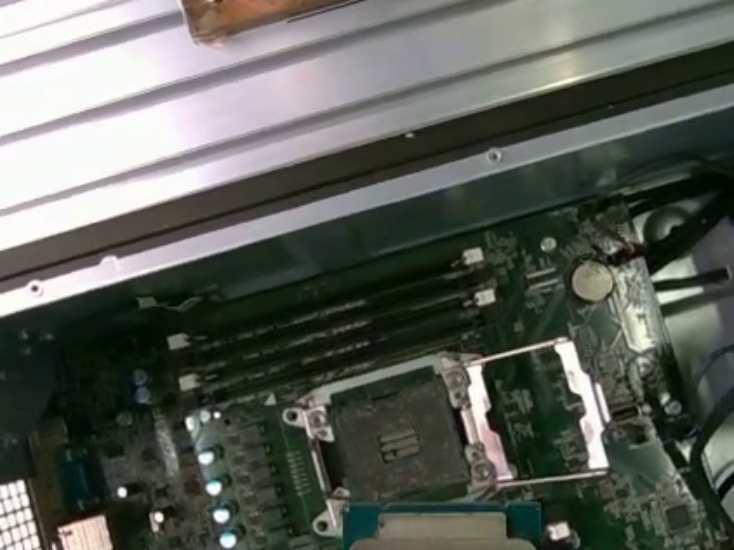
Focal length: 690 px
Depth of the coin battery at x=592, y=281 from the viewer? Give it in cm. Answer: Roughly 33.4 centimetres
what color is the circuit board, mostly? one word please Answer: green
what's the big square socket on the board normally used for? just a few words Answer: holding a cpu
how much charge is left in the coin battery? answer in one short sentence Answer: i can't tell how much charge it has from a photo.
